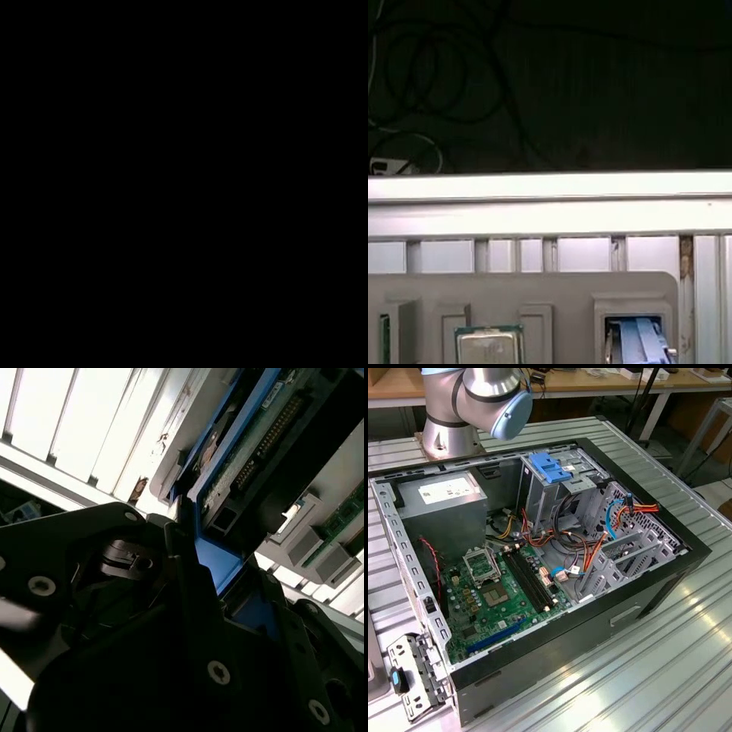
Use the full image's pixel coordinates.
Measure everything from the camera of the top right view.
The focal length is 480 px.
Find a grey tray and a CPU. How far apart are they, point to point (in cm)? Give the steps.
Grey tray: at (558, 305), depth ≈ 26.9 cm
CPU: at (489, 362), depth ≈ 25.8 cm
Difference across the image ≈ 4.6 cm
Depth difference = 26.9 - 25.8 = 1.1 cm
Distance = √(difference across the image² + depth difference²) = √(4.6² + 1.1²) = 4.7 cm
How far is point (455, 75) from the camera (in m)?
1.11
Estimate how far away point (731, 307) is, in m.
0.28
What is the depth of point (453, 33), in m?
1.11
